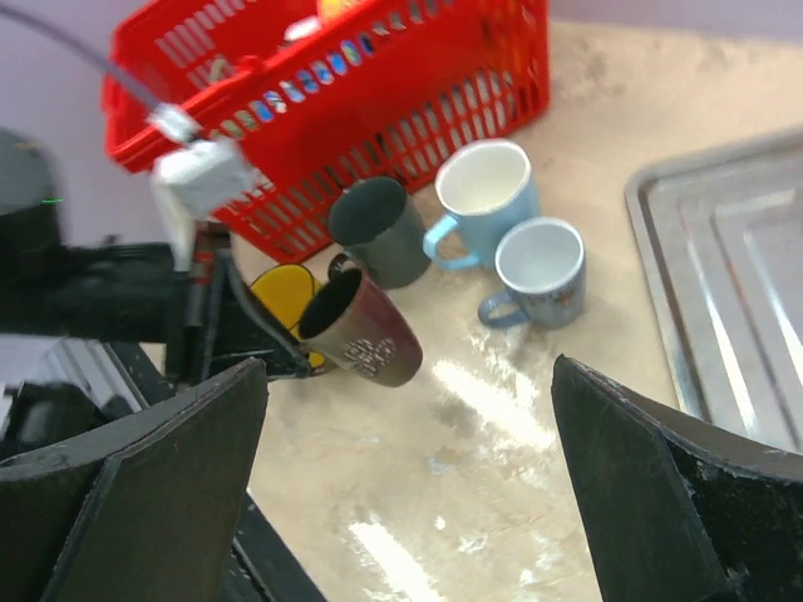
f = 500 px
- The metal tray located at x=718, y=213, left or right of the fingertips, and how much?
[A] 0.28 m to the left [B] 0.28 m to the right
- B
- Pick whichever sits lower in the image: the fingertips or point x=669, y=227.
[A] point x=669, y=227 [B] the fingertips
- B
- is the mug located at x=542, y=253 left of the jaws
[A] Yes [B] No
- B
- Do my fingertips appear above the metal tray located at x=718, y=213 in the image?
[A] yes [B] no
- B
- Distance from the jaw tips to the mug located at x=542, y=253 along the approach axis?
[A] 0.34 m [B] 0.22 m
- B
